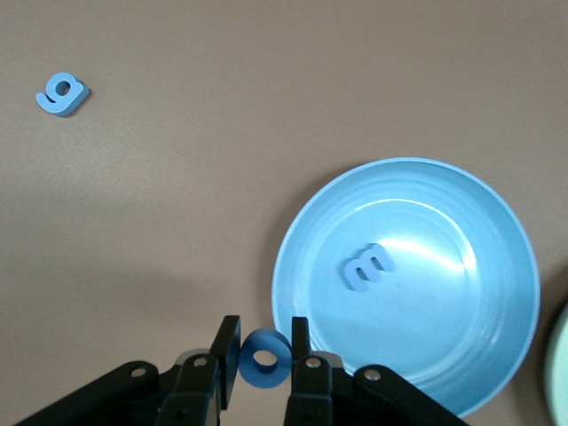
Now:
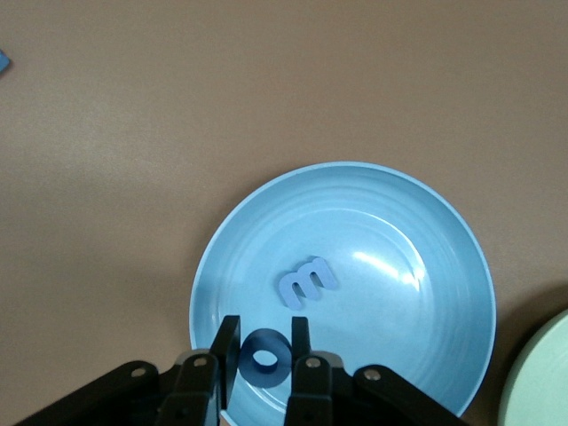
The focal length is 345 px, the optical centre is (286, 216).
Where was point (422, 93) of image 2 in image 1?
[455, 91]
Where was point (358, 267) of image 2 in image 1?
[411, 250]
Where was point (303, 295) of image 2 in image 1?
[366, 279]
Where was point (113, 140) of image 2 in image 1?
[185, 153]
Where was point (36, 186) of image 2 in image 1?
[121, 199]
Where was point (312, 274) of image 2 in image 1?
[373, 259]
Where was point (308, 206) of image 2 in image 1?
[364, 199]
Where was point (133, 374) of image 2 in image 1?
on the gripper
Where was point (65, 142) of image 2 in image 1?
[143, 158]
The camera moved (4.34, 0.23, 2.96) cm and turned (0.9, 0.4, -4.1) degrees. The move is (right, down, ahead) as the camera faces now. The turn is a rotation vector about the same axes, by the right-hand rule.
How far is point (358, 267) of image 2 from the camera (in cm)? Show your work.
Match in image 1: (411, 250)
Lens distortion: small
Corrected for the turn = (411, 250) rotated by (-0.9, -0.4, 4.1) degrees = (406, 264)
Parallax in x = 406 − 358 = 48 px
Pixels from centre = 406 − 286 = 120 px
Depth = (focal length × move right − pixels from centre × move ahead) / parallax = (345 × 4.34 − 120 × 2.96) / 48 = (1497.3 − 355.2) / 48 = 1142.1 / 48 = 23.8 cm
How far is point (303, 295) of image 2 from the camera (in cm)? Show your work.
Match in image 1: (366, 279)
Lens distortion: small
Corrected for the turn = (366, 279) rotated by (-0.9, -0.4, 4.1) degrees = (359, 290)
Parallax in x = 359 − 303 = 56 px
Pixels from centre = 359 − 286 = 73 px
Depth = (focal length × move right − pixels from centre × move ahead) / parallax = (345 × 4.34 − 73 × 2.96) / 56 = (1497.3 − 216.08) / 56 = 1281.22 / 56 = 22.9 cm
